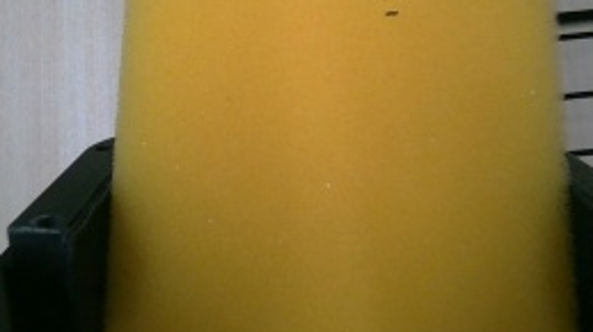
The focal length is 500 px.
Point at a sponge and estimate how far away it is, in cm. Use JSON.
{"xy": [342, 234], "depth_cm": 7.0}
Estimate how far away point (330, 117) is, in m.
0.071
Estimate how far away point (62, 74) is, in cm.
19.0
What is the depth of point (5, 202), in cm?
18.2
